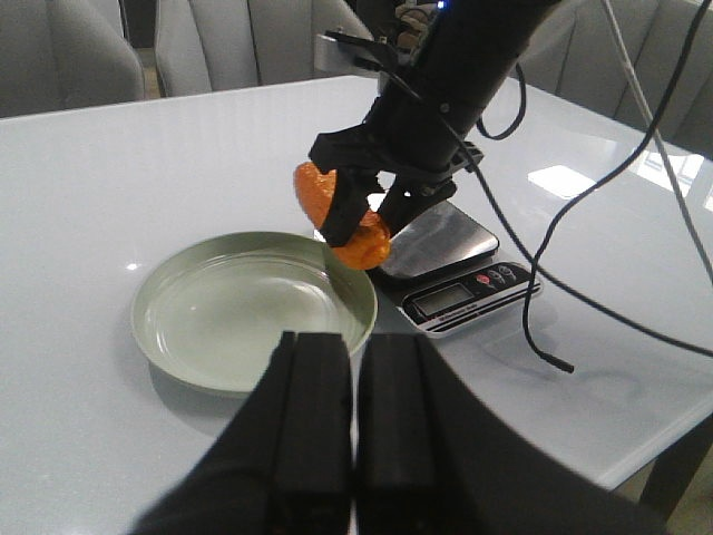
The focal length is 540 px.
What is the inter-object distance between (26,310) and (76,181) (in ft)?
0.769

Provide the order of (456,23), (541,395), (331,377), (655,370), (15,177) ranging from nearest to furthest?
1. (331,377)
2. (456,23)
3. (541,395)
4. (655,370)
5. (15,177)

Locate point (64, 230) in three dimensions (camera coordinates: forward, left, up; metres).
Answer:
(0.563, 0.300, 0.013)

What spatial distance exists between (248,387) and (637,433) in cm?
28.4

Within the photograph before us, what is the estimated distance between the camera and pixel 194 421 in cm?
38.1

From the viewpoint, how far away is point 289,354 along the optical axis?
102 millimetres

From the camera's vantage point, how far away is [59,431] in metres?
0.369

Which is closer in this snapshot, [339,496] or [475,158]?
[339,496]

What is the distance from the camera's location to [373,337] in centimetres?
10.9

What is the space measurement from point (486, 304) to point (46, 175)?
0.530m

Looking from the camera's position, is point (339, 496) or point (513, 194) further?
point (513, 194)

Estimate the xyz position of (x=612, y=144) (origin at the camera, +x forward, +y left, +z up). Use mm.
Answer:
(856, -396, 153)

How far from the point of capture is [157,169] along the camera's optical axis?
0.685 m

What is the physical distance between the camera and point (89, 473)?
1.142 ft

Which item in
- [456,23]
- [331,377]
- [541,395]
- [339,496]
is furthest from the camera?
[541,395]

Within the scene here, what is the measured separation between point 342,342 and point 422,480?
1.39 inches

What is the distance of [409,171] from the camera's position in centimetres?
37.1

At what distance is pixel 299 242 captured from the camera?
1.727ft

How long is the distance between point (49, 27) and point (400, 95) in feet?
2.925

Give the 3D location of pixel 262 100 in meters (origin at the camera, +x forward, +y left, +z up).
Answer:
(0.901, 0.156, 0.233)

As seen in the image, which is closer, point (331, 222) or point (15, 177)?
point (331, 222)

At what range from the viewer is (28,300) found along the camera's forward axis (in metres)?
0.471

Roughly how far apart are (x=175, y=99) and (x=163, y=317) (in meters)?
0.539
